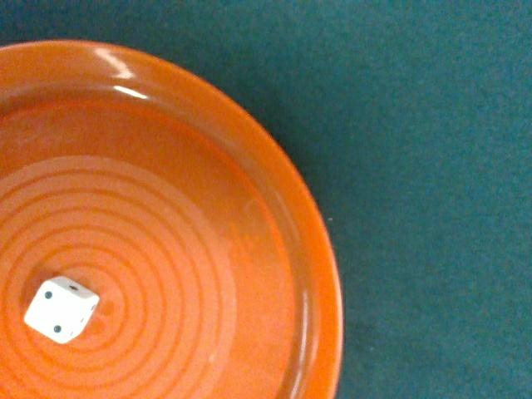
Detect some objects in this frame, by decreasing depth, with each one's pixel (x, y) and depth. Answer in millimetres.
- orange plate: [125, 174], 189 mm
- white die: [61, 307], 173 mm

